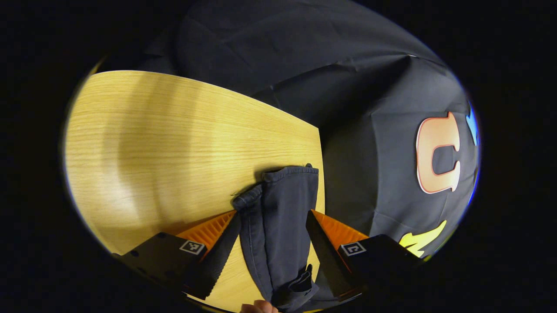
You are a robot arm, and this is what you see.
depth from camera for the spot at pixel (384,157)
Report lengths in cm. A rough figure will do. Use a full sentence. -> The z-distance from the camera to the spot at pixel (384,157) is 31 centimetres.
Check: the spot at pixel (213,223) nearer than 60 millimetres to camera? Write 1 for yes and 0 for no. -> 0
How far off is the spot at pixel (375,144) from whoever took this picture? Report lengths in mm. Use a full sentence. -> The estimated depth of the spot at pixel (375,144) from the camera is 321 millimetres.
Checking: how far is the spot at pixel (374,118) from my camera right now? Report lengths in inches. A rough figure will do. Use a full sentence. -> The distance between the lens and the spot at pixel (374,118) is 12 inches.
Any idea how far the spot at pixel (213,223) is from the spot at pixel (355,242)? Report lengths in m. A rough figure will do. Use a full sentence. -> Measured in 3D, the distance from the spot at pixel (213,223) to the spot at pixel (355,242) is 0.12 metres.
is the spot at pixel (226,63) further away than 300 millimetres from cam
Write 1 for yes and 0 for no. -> 1
